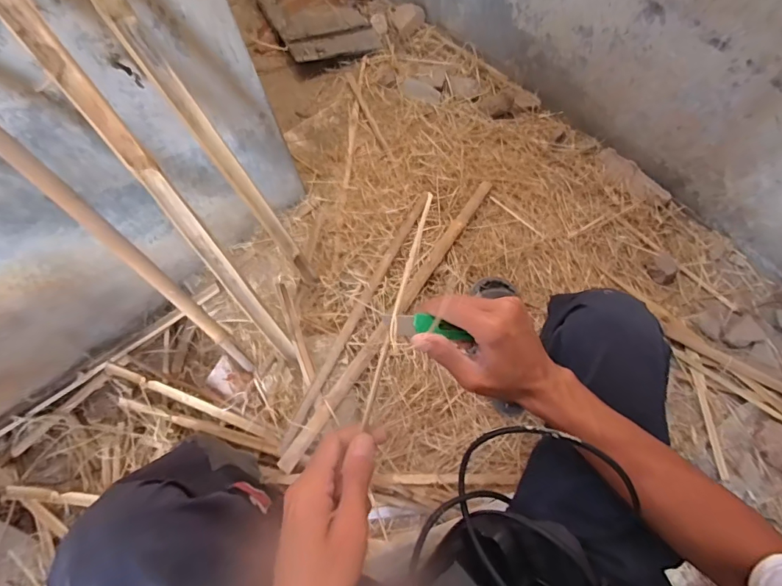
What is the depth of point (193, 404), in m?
0.908
